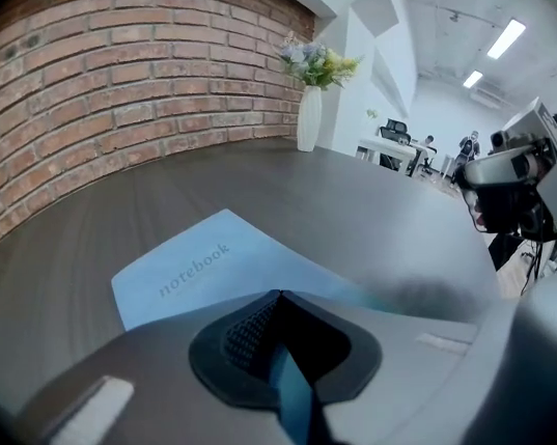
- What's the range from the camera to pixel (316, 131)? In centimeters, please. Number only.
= 46.2
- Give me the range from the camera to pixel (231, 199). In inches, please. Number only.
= 9.2
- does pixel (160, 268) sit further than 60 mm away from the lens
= Yes.
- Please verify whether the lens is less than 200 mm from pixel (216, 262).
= Yes.
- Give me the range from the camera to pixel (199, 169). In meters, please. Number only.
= 0.324
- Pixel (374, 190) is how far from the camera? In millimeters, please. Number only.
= 299
